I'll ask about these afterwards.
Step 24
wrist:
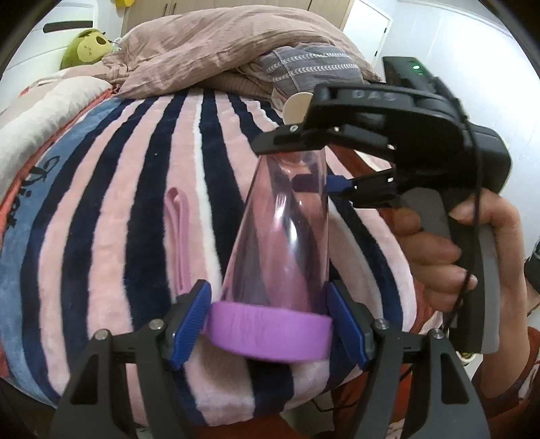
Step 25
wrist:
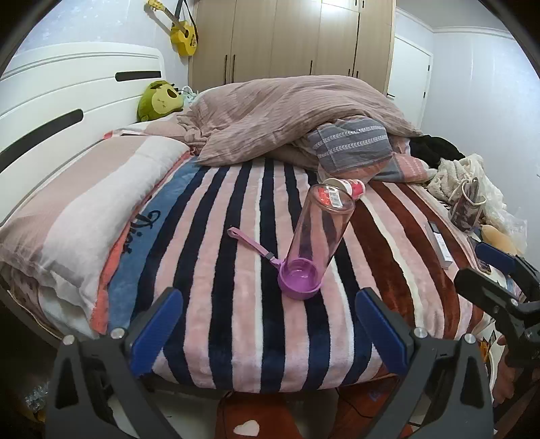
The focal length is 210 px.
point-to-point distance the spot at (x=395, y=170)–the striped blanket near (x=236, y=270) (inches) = 27.0
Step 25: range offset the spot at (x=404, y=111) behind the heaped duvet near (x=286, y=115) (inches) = 64.9
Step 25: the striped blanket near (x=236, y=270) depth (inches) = 12.8
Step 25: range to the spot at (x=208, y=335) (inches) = 9.6
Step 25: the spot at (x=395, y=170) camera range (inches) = 25.8
